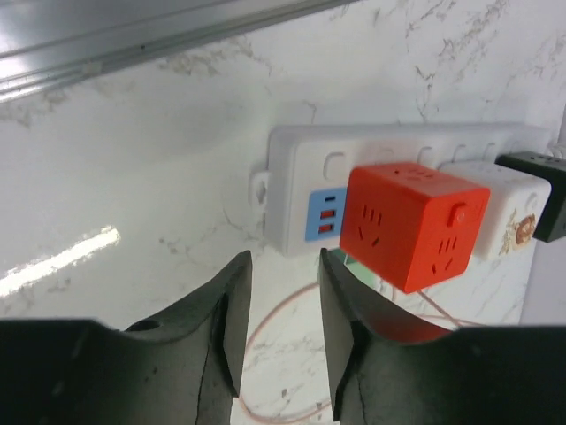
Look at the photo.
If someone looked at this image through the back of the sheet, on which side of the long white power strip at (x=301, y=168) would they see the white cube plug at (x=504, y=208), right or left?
Left
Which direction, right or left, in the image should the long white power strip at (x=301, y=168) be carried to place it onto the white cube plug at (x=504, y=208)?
Right
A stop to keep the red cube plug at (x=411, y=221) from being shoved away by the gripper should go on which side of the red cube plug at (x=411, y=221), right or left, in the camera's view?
Right
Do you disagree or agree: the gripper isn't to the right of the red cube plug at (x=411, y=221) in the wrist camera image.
Agree
